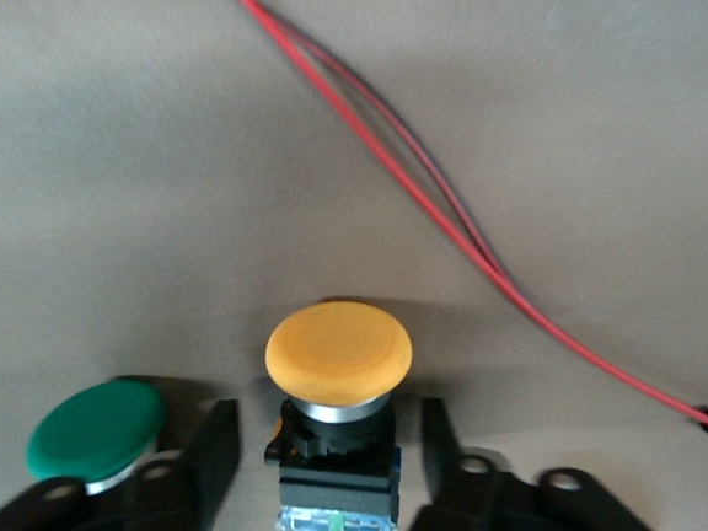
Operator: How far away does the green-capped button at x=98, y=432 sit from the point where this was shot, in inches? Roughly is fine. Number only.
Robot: 6
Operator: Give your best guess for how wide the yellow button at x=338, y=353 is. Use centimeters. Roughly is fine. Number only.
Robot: 4
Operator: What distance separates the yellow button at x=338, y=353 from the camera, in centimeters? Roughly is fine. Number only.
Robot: 13
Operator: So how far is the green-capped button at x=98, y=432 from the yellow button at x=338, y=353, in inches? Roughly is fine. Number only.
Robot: 3
